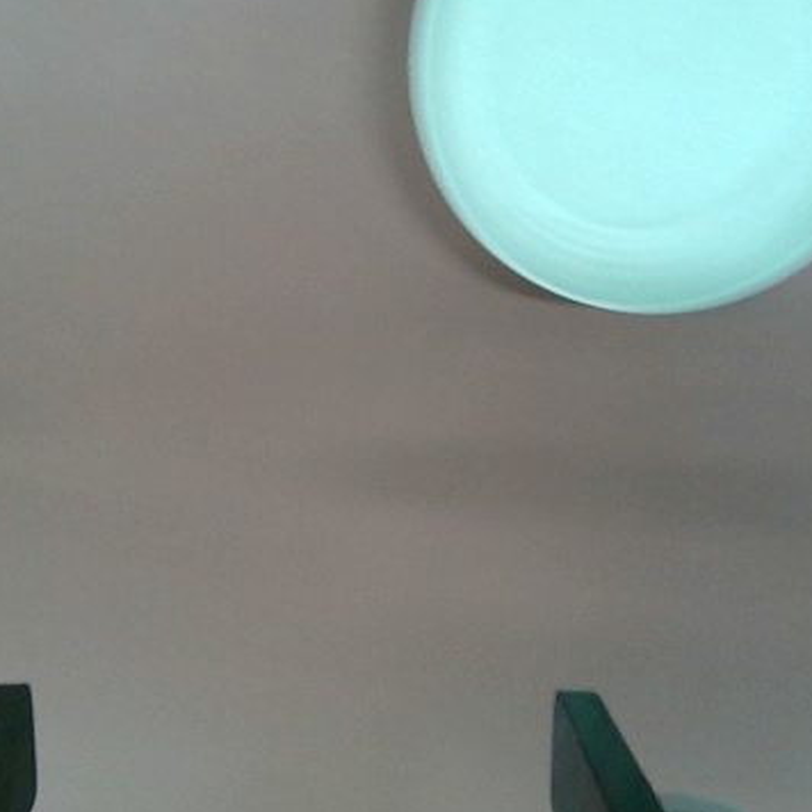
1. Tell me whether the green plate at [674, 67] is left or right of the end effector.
I'm going with right.
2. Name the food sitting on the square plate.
The plate is round and looks empty.
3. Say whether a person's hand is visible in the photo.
No, no hand is visible.
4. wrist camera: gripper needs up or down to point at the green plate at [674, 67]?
It's up.
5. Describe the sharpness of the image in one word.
Soft
